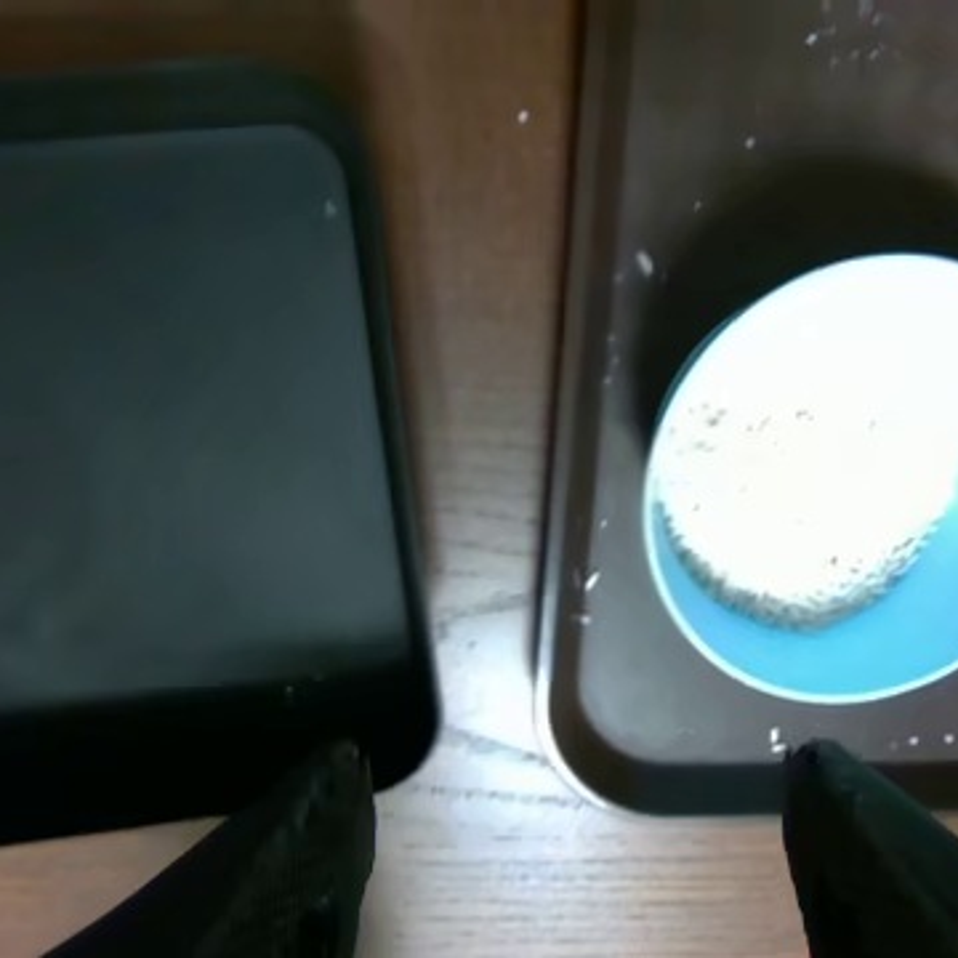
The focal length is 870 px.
Distance from the jaw tips to the black tray at (70, 584) along the approach axis (centimeters)? Format: JSON
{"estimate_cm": 13.8}
gripper to the black tray at (70, 584): go left or go right? Format: JSON
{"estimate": "left"}
